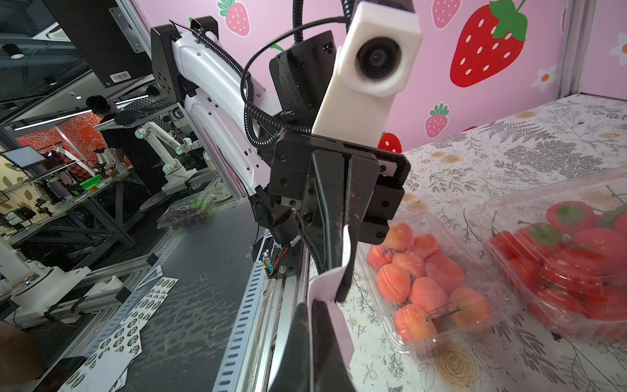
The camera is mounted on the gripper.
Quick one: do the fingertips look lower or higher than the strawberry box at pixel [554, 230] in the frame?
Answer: lower
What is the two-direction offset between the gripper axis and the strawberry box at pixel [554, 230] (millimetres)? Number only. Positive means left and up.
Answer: [-282, -64]
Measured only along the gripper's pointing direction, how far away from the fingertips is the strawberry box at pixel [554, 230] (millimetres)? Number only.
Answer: 149
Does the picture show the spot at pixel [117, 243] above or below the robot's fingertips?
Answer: above
